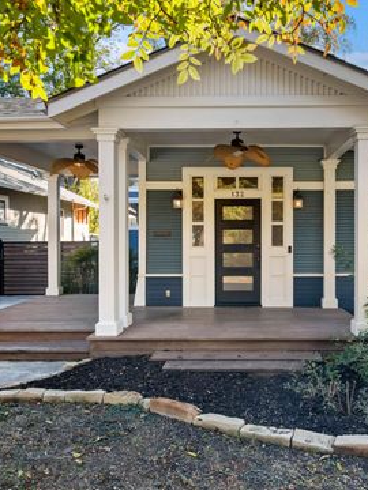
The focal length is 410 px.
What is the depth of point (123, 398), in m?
3.60
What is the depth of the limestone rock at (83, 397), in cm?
365.0
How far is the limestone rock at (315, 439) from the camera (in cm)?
287.1
